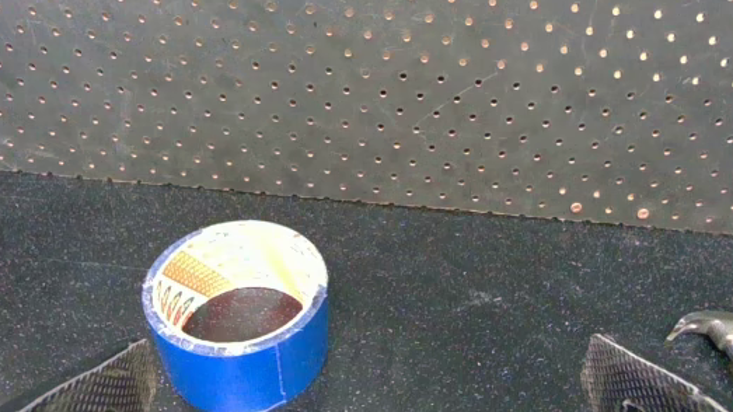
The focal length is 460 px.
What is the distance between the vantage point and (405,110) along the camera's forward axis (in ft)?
1.067

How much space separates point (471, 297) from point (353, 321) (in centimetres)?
7.7

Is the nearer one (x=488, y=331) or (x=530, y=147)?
(x=488, y=331)

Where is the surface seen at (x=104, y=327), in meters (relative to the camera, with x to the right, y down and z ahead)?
(-0.153, 0.071, 0.268)

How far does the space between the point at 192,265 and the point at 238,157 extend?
12.9 cm

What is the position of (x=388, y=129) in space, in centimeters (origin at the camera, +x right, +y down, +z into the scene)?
(1.7, -5.6, 33.6)

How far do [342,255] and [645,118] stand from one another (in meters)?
0.228

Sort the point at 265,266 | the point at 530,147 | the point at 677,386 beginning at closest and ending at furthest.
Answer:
1. the point at 677,386
2. the point at 265,266
3. the point at 530,147

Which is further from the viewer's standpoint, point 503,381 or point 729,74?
point 729,74

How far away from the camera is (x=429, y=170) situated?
1.147 feet

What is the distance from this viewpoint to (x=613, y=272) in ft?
1.019

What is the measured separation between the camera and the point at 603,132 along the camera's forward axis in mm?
317

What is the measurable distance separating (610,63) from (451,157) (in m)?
0.120

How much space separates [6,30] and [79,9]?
65 millimetres

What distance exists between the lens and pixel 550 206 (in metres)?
0.353

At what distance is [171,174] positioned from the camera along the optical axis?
383 millimetres

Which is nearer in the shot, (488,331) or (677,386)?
(677,386)

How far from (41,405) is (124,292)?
0.248m

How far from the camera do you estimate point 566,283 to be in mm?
301

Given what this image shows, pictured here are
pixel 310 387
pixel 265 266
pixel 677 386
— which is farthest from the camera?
pixel 265 266

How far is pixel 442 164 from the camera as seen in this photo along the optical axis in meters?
0.345

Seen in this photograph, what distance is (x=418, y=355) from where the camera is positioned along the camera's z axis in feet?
0.838

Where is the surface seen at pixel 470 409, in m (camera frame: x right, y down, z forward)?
(0.053, 0.103, 0.231)
